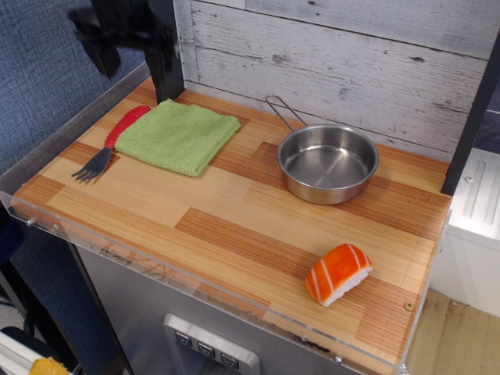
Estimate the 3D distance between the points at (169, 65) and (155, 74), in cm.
2.5
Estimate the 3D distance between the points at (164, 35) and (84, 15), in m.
0.079
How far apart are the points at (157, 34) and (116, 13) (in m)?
0.037
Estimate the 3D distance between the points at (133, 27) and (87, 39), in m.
0.049
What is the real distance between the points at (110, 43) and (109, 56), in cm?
2.6
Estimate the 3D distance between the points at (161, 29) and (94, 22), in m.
0.063
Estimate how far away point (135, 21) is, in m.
0.415
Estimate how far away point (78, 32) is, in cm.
43.9
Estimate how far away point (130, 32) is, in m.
0.409
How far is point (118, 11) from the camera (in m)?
0.390
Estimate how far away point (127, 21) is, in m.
0.404
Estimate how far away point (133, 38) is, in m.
0.430
